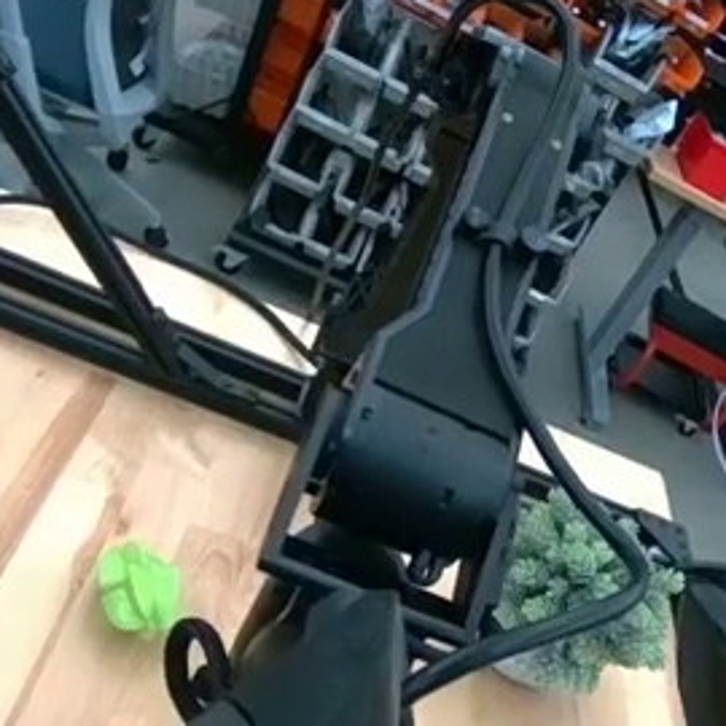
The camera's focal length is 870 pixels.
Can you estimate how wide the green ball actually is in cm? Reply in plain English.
From the image, the width of the green ball is estimated at 4.8 cm.
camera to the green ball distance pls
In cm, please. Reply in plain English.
In camera coordinates, the green ball has a depth of 53.6 cm.
